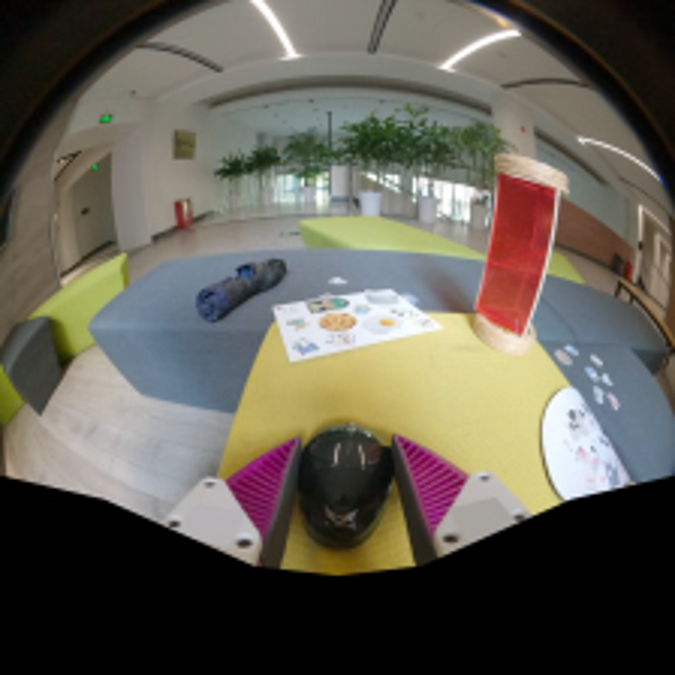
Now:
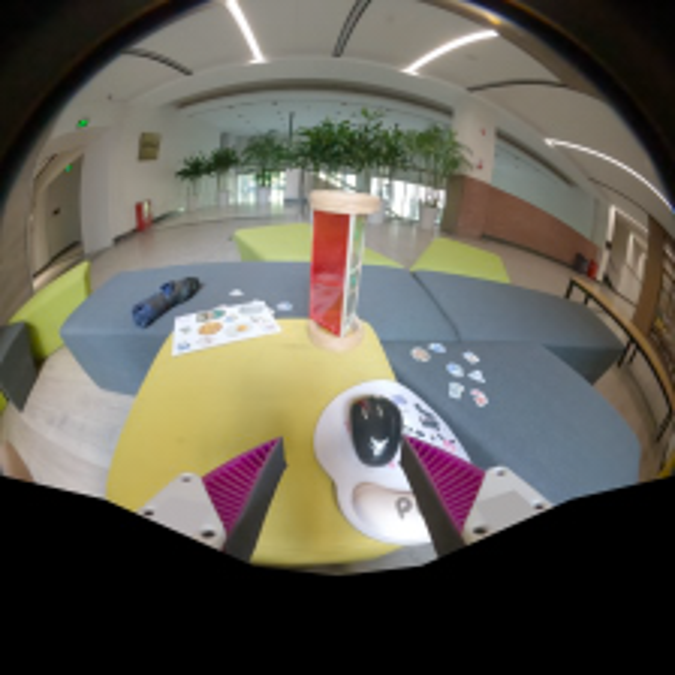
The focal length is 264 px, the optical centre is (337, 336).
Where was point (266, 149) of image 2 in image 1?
[308, 147]
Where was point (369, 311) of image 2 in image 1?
hidden
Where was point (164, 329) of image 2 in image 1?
[247, 324]
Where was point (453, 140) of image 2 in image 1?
[497, 137]
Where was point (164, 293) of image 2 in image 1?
[241, 277]
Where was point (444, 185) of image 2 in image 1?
[492, 183]
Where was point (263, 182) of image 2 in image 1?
[306, 181]
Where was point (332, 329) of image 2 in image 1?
[513, 327]
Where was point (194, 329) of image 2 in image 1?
[312, 323]
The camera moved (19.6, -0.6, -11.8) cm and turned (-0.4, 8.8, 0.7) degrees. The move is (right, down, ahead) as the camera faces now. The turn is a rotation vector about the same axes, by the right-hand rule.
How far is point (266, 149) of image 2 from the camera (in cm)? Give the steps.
In image 1: (308, 147)
Lens distortion: too large to triangulate
Depth by eye ≈ 503.1 cm
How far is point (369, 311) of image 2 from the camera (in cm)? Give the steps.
In image 1: hidden, so can't triangulate
Depth by eye ≈ 68.6 cm
